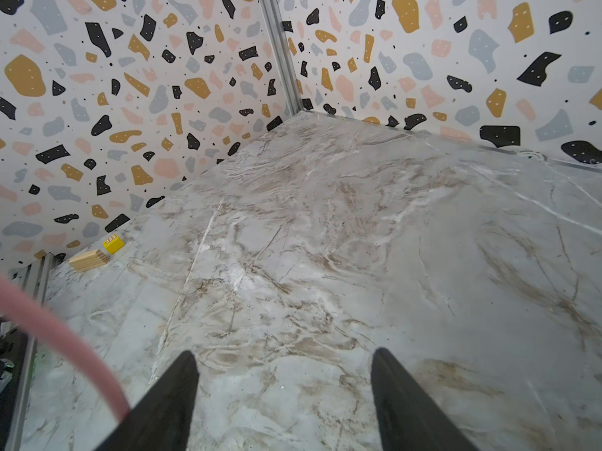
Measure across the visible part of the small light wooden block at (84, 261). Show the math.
Actual span ≈ 6.8 cm
Edges: (71, 266), (107, 254)
Span in the image = √((107 − 71)² + (266 − 254)²) = 38 px
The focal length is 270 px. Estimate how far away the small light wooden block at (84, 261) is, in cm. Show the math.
Depth = focal length × actual span / span in the image = 270 × 6.8 / 38 = 48.3 cm
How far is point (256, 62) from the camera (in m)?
0.725
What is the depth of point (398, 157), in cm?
47.4
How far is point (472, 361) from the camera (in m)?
0.230
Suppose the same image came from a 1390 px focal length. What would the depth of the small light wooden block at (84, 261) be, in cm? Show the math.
Depth = focal length × actual span / span in the image = 1390 × 6.8 / 38 = 248.7 cm
